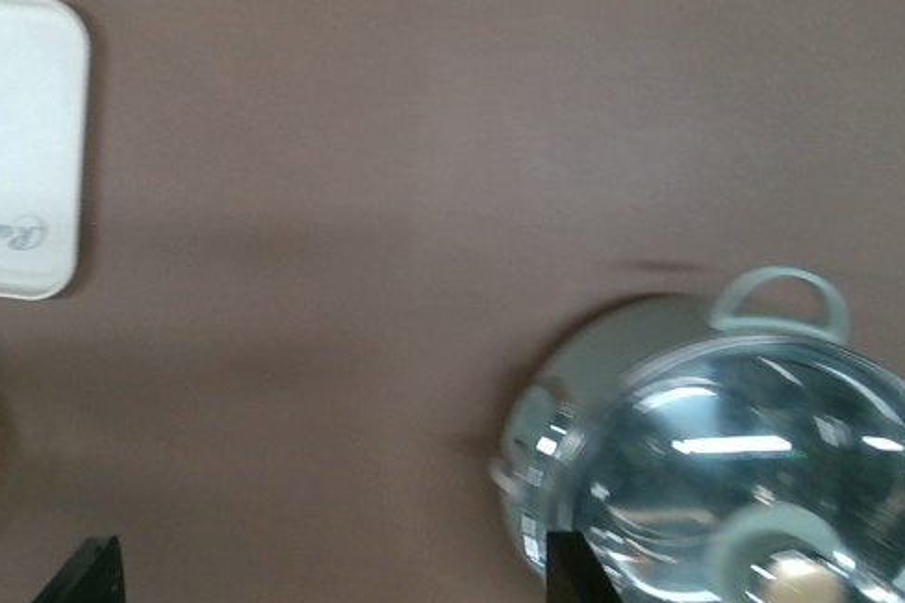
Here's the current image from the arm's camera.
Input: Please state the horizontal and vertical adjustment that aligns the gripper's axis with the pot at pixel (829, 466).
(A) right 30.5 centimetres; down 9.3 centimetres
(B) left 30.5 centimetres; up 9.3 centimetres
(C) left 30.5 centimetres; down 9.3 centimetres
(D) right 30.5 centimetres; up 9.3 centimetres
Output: A
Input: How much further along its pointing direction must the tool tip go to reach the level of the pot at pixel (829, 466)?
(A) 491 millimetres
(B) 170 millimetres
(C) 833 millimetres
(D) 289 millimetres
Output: D
